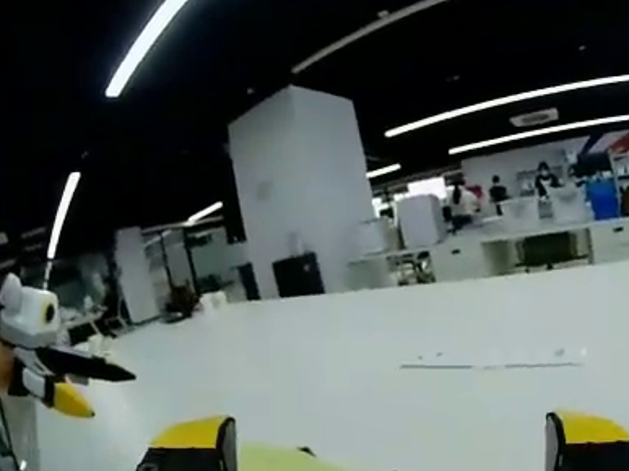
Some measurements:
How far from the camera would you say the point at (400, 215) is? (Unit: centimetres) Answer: 262cm.
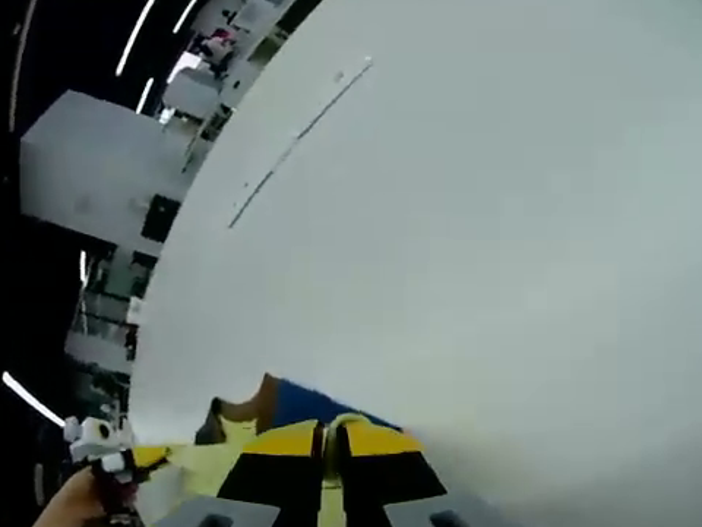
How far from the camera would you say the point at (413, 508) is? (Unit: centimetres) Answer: 6cm.
